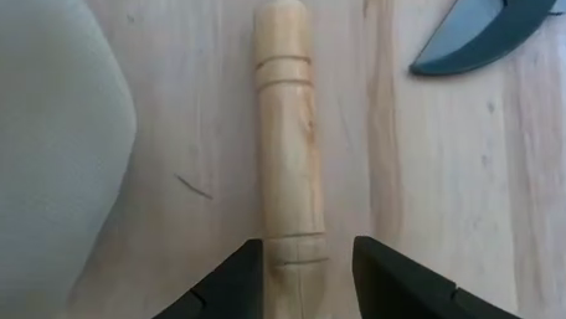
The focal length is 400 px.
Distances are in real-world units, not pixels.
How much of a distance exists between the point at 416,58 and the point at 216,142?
0.068 m

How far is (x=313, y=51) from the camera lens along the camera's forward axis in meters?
0.126

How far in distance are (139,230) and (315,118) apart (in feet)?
0.198

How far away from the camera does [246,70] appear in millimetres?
122

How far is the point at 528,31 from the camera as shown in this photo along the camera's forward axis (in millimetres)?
132

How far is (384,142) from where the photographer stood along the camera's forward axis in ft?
0.409

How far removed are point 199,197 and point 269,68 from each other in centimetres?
4.1

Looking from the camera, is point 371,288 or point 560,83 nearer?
point 371,288

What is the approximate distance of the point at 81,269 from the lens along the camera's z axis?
10.5 cm

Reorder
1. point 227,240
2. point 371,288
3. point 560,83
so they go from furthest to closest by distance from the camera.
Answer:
1. point 560,83
2. point 227,240
3. point 371,288

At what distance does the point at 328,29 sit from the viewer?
12.8 cm

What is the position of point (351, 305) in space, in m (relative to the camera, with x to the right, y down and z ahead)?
(0.020, 0.042, 0.114)

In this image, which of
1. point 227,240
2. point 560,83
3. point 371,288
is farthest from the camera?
point 560,83

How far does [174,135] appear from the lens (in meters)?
0.115

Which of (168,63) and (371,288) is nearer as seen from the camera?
(371,288)

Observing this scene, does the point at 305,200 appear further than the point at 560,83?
No

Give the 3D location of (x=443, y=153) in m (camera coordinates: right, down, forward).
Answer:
(0.050, -0.002, 0.127)

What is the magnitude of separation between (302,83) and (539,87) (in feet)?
0.271

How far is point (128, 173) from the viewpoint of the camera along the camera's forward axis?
0.111 m

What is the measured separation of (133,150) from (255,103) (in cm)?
3.8

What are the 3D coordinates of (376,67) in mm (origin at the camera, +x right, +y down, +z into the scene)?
(29, -29, 128)

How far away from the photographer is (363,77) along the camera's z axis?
0.127 meters
